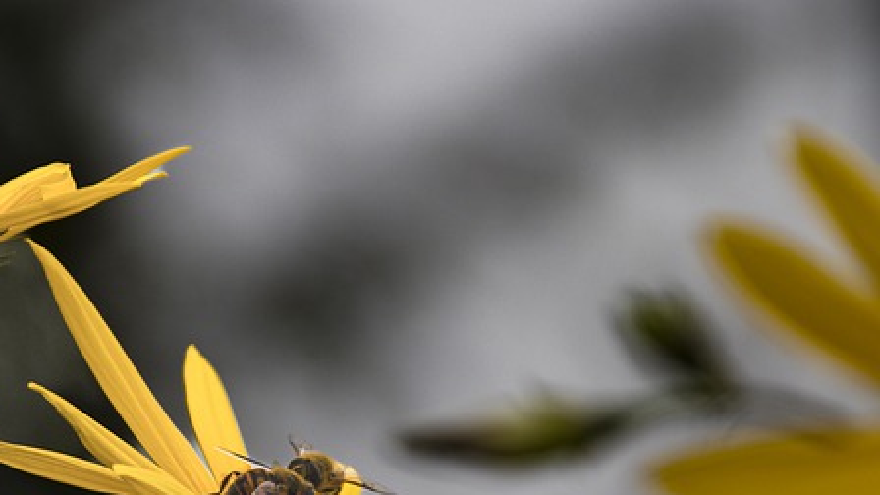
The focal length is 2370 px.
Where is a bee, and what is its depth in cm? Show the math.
Location: (295, 482)
Edges: (220, 488), (393, 494)
Apparent span = sqrt((393 - 220)^2 + (494 - 488)^2) = 173 px
Actual span ≈ 1.7 cm
Distance from the camera = focal length * actual span / apparent span = 2370 * 1.7 / 173 = 23.3 cm
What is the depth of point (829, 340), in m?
0.114
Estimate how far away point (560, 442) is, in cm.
11.9
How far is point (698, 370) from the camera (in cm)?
12.1
